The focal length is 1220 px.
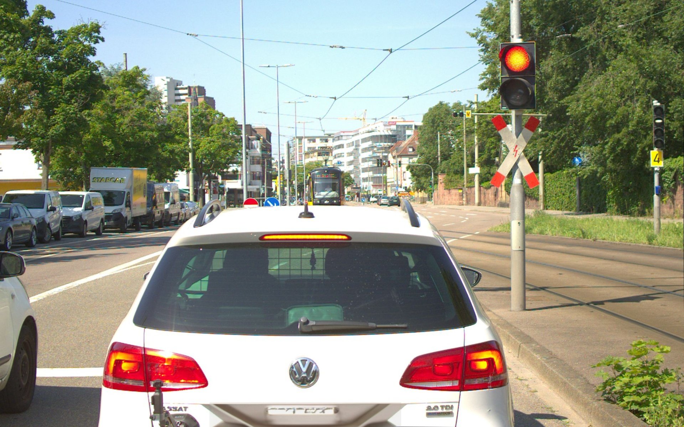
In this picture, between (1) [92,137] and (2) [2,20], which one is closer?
(2) [2,20]

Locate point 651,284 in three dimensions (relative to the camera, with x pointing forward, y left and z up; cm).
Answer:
(1759, -448, -108)

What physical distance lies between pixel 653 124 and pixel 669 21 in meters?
5.54

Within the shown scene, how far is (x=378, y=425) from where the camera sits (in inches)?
173

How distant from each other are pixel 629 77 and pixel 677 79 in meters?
2.03

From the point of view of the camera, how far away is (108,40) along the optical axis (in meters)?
56.0

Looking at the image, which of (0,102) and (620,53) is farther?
(620,53)

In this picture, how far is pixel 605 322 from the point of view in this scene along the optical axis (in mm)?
12650

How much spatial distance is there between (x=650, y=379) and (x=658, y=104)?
46.0 meters

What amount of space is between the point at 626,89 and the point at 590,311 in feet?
132

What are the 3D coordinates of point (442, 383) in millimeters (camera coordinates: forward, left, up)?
(4878, -410, -692)

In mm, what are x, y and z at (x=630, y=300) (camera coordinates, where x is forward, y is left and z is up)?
(15254, -3638, -1129)

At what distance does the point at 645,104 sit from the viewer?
169 feet

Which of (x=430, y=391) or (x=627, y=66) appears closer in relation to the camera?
(x=430, y=391)

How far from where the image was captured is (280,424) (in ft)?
14.6

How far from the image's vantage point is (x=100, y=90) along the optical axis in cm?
5594

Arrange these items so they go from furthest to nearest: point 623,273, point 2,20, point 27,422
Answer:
1. point 2,20
2. point 623,273
3. point 27,422

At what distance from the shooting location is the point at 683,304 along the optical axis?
1453cm

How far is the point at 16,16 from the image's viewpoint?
1297 inches

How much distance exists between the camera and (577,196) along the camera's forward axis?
72.8 m

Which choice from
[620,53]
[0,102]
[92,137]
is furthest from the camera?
[92,137]

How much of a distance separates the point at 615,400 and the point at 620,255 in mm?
18549

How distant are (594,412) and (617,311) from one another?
610cm
